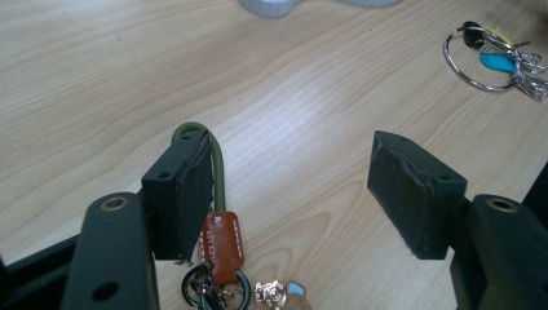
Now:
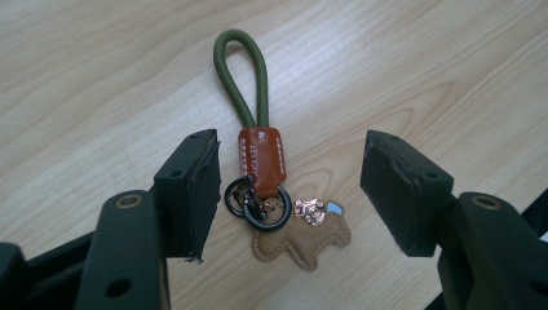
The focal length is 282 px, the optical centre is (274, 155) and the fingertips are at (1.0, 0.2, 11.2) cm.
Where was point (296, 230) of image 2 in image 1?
out of view
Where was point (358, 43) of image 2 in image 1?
[306, 125]
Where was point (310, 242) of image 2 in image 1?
out of view
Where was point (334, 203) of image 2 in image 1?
[294, 283]
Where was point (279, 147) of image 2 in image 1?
[236, 230]
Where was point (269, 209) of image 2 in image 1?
[228, 297]
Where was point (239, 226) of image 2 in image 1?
out of view
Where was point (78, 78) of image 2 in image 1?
[34, 175]
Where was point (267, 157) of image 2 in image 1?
[224, 241]
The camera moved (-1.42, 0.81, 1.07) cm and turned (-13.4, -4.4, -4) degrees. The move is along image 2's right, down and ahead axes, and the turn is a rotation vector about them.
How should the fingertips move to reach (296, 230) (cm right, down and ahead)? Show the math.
Match in image 1: out of view, so can't triangulate
Estimated depth ≈ 16.0 cm
Right of the camera = (x − centre x) × depth / focal length = (296 − 274) × 16.0 / 282 = 1.2 cm
Down from the camera = (y − centre y) × depth / focal length = (230 − 155) × 16.0 / 282 = 4.3 cm
From the fingertips = (right, down, depth) − fingertips = (1.2, 4.3, 16.0) − (1.0, 0.2, 11.2) = (0.2, 4.1, 4.8) cm
Between the fingers? no
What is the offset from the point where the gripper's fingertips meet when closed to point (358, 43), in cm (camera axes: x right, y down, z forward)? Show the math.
Match in image 1: (306, 125)
Lens distortion: small
Corrected for the turn = (306, 125) rotated by (13.4, 4.4, 4) degrees = (335, 58)
Disparity in x = 335 − 358 = -23 px
Pixels from centre = 335 − 274 = 61 px
Depth = (focal length × move right − pixels from centre × move ahead) / disparity = (282 × (-1.42) − 61 × 1.07) / (-23) = (-400.44 − 65.27) / (-23) = -465.71 / (-23) = 20.2 cm
Right of the camera = (x − centre x) × depth / focal length = (358 − 274) × 20.2 / 282 = 6.0 cm
Down from the camera = (y − centre y) × depth / focal length = (43 − 155) × 20.2 / 282 = -8.0 cm
From the fingertips = (right, down, depth) − fingertips = (6.0, -8.0, 20.2) − (1.0, 0.2, 11.2) = (5.0, -8.2, 9.0) cm
Between the fingers? no
